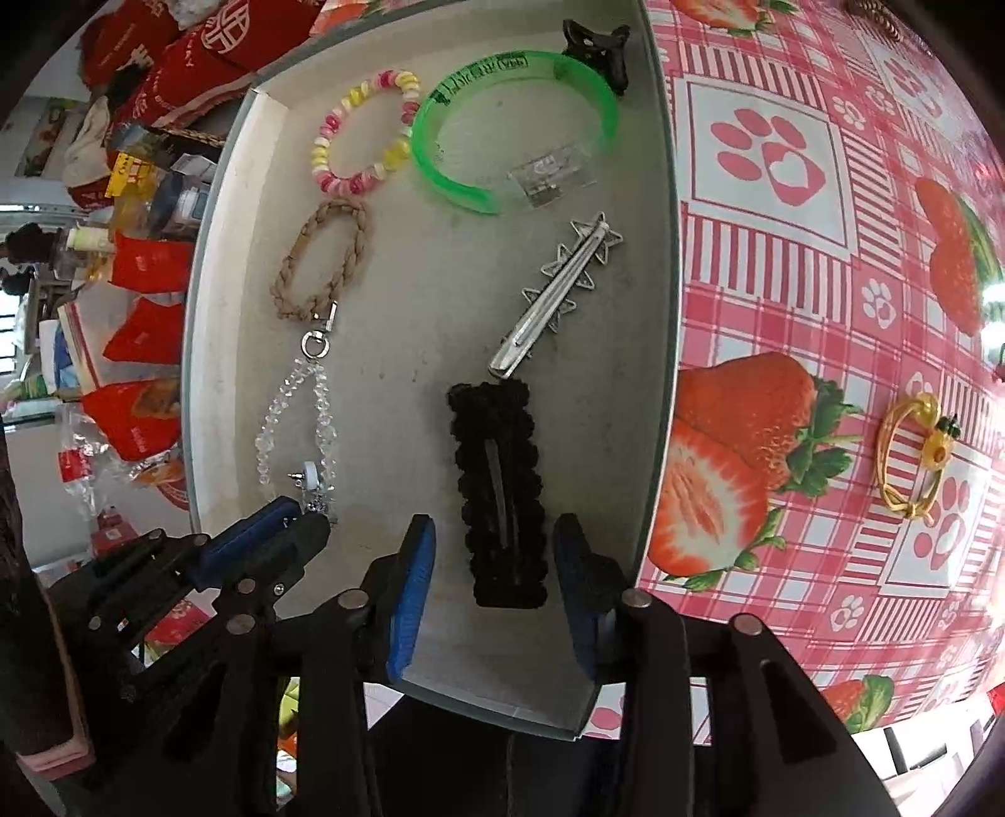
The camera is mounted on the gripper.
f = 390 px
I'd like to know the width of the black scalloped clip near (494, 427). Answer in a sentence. I'd put it at 2.6 centimeters.
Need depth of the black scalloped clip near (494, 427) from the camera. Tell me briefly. Approximately 12.4 centimeters.
